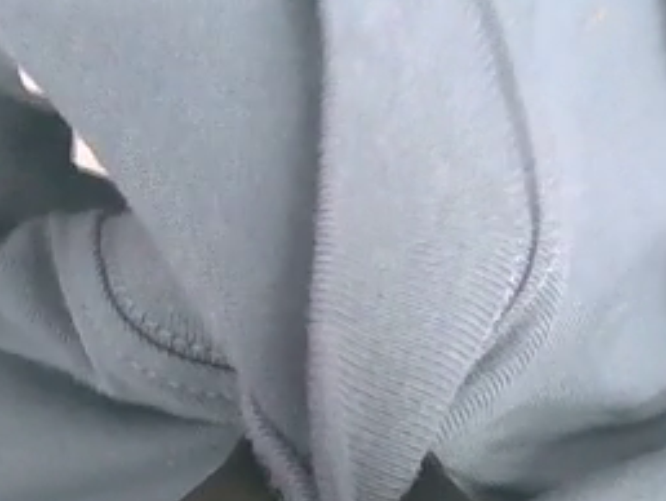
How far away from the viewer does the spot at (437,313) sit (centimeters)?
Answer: approx. 11.8 cm
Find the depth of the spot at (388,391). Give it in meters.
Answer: approx. 0.109 m
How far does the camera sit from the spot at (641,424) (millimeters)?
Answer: approx. 160 mm
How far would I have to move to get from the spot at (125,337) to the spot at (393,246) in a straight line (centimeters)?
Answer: approx. 4.3 cm
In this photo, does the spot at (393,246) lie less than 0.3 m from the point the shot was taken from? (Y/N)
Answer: Y
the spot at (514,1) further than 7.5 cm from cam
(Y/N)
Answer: Y
